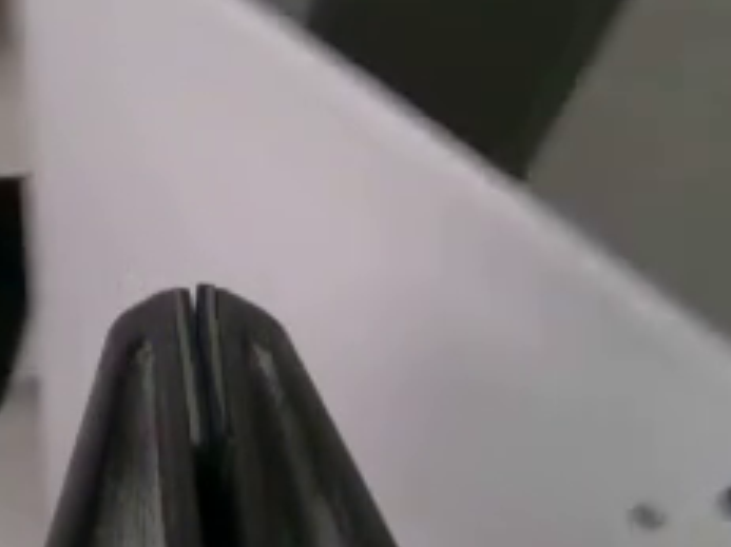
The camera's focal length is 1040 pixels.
(1) Checking: how far is the open door at (384, 355) from my camera right now?
Solution: About 33.6 centimetres.
(2) Tell me the distance between the camera and the surface at (615, 156).
Solution: About 48.9 centimetres.
(3) Farther one, the surface at (368, 20) or the surface at (530, 352)?
Solution: The surface at (368, 20).
